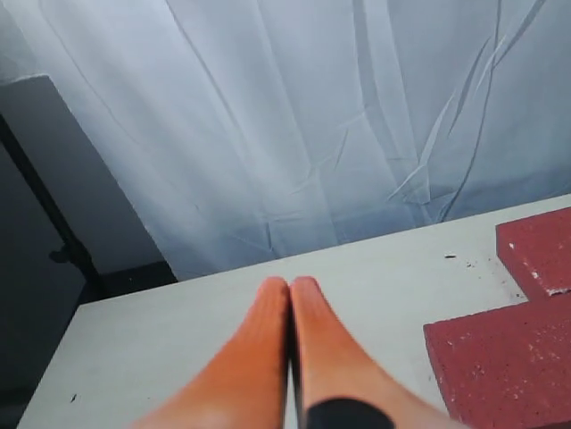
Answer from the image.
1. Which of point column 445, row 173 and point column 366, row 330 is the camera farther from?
Point column 445, row 173 is deeper.
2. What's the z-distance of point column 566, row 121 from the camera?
63.7 cm from the camera.
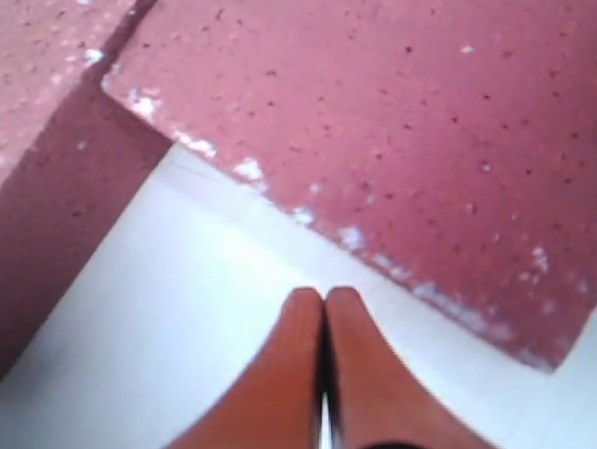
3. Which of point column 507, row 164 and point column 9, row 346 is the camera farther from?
Point column 9, row 346 is deeper.
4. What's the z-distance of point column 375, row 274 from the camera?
16.2 cm from the camera.
